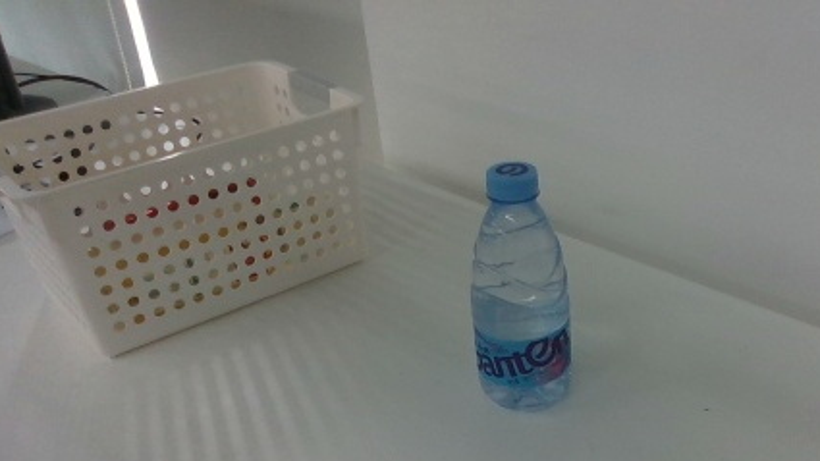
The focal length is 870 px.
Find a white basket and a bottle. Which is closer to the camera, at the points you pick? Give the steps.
White basket: pixel (176, 186), depth ≈ 64.6 cm
Bottle: pixel (519, 292), depth ≈ 54.4 cm
Compare the depths: 54.4 < 64.6
Answer: bottle
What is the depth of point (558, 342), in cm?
57.1
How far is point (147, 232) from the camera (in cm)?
64.7
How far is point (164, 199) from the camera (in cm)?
64.4
